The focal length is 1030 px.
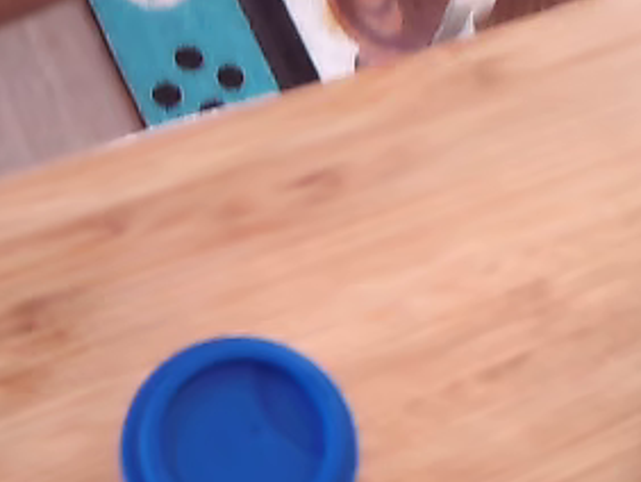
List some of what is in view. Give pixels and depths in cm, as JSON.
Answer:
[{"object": "blue disc", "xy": [239, 449], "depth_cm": 15.7}, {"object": "table", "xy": [505, 269], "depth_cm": 22.6}]

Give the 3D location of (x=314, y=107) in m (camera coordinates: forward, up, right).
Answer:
(0.236, 0.030, -0.001)

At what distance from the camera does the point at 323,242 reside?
221 millimetres

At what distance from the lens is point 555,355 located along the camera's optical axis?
0.218 meters

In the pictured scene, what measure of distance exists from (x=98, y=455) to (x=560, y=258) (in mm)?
109

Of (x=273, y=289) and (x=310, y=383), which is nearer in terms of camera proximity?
(x=310, y=383)

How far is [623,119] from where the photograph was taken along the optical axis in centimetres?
24.9

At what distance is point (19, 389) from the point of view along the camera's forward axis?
196mm

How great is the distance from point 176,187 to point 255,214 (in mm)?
18

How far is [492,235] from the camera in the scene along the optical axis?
229mm

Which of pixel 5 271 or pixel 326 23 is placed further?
pixel 326 23

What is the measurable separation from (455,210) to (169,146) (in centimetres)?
6.4

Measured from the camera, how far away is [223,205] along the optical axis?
0.726ft

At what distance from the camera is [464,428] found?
0.680 ft

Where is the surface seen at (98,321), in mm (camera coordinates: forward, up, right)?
(205, -16, -44)

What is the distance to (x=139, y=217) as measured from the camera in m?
0.217

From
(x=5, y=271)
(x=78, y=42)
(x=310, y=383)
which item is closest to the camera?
(x=310, y=383)

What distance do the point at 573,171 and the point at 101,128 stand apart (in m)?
0.817
